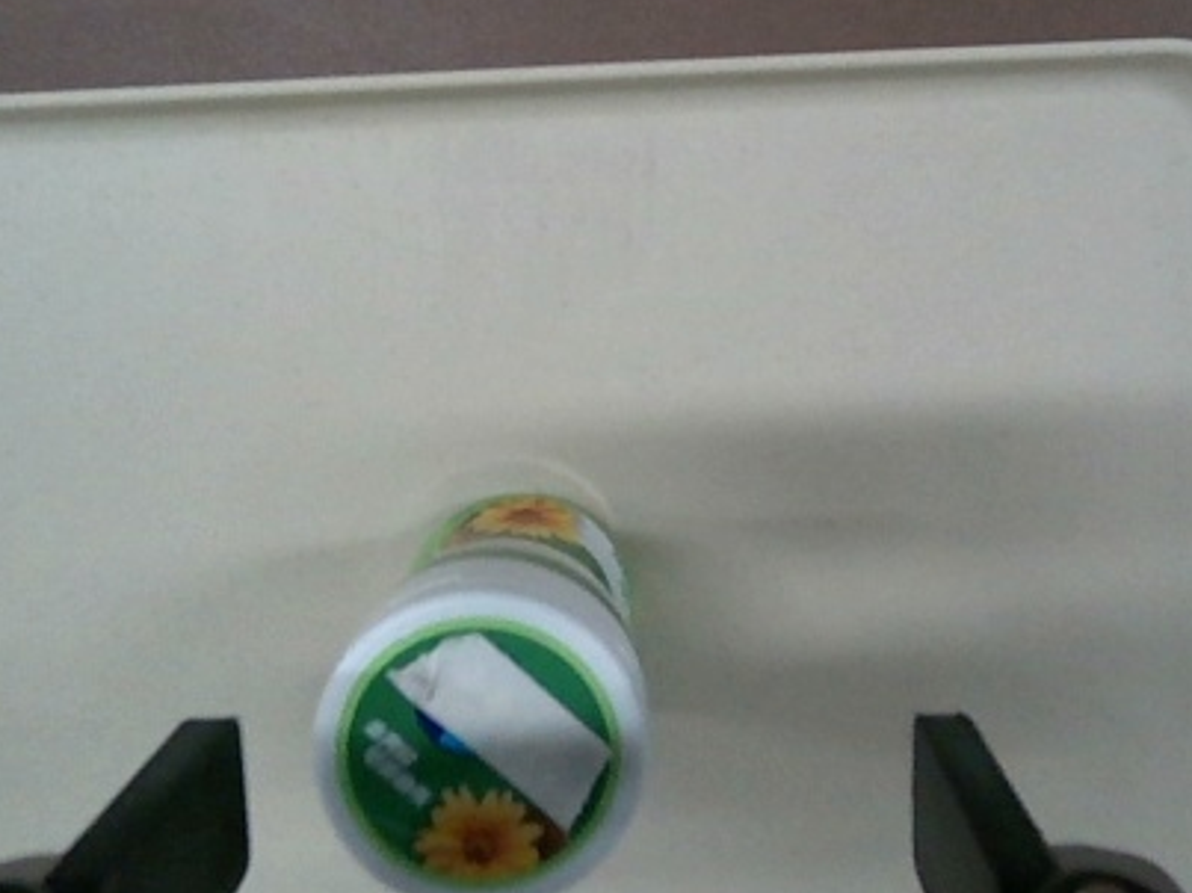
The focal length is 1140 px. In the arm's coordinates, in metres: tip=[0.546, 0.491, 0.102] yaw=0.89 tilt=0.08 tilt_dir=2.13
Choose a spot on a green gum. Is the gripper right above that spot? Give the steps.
Green gum: at (483, 761)
Going straight down, the gripper lands at: (591, 655)
Offset right in the image ~ -0.018 m
Offset up in the image ~ -0.016 m
Image right, in the arm's axes = (cos(yaw), sin(yaw)) = (cos(0.89), sin(0.89)) = (0.629, 0.777)
Image up, in the arm's axes = (-sin(yaw), cos(yaw)) = (-0.777, 0.629)
Move = offset right * image right + offset up * image up = -0.018 * (0.629, 0.777) + (-0.016) * (-0.777, 0.629) = (0.001, -0.024) m
Target = tip + move = (0.546, 0.491) + (0.001, -0.024) = (0.547, 0.467) m
Distance to move = sqrt(0.001**2 + (-0.024)**2) = 0.024 m
Lined up (within 0.02 m)? 0.024 >= 0.02, so no
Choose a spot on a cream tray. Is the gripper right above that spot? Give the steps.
Cream tray: at (84, 303)
Going straight down, the gripper lands at: (591, 655)
Offset right in the image ~ -0.118 m
Offset up in the image ~ 0.058 m
Image right, in the arm's axes = (cos(yaw), sin(yaw)) = (cos(0.89), sin(0.89)) = (0.629, 0.777)
Image up, in the arm's axes = (-sin(yaw), cos(yaw)) = (-0.777, 0.629)
Move = offset right * image right + offset up * image up = -0.118 * (0.629, 0.777) + 0.058 * (-0.777, 0.629) = (-0.119, -0.055) m
Target = tip + move = (0.546, 0.491) + (-0.119, -0.055) = (0.427, 0.436) m
Distance to move = sqrt((-0.119)**2 + (-0.055)**2) = 0.131 m
Lined up (within 0.02 m)? 0.131 >= 0.02, so no
